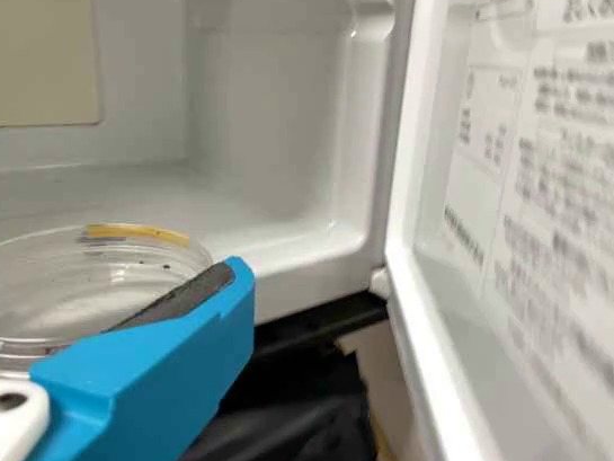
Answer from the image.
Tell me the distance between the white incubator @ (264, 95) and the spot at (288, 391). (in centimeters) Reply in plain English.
A straight line from the white incubator @ (264, 95) to the spot at (288, 391) would be 21.7 cm long.
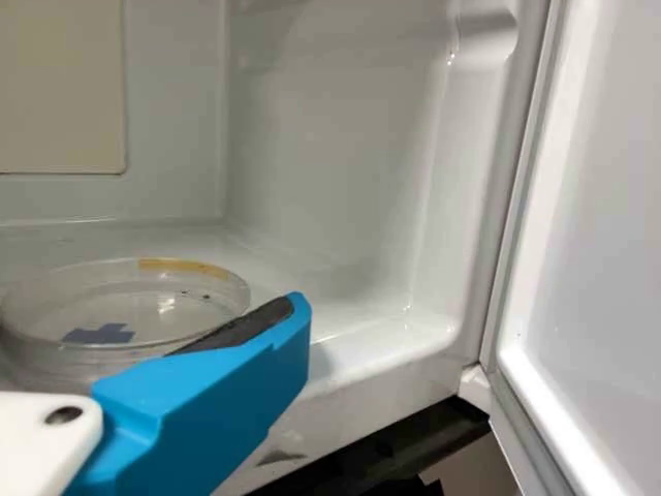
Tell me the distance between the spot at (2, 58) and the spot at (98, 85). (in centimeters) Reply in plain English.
A straight line from the spot at (2, 58) to the spot at (98, 85) would be 5.7 cm long.
